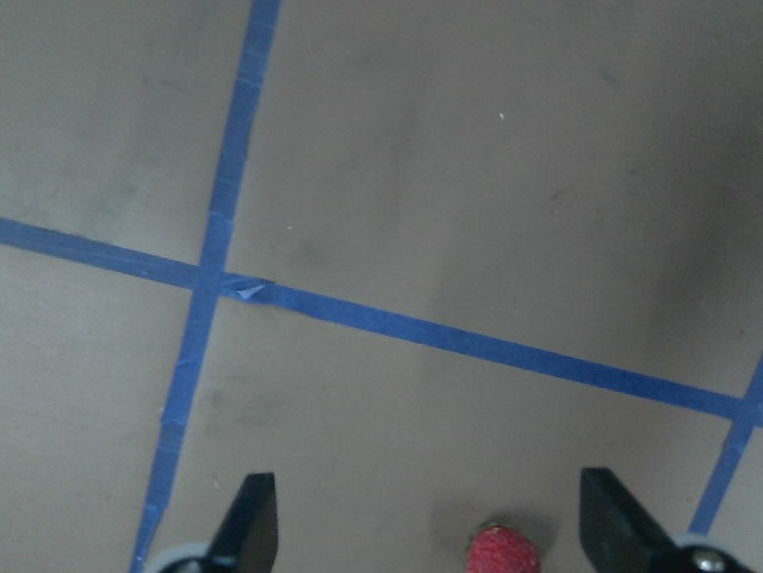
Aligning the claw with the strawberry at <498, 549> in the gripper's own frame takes 3.4 centimetres right and 5.4 centimetres down.
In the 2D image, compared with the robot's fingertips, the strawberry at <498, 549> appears lower.
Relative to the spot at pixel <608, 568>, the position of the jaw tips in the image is higher.
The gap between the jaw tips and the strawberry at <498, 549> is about 8.6 centimetres.
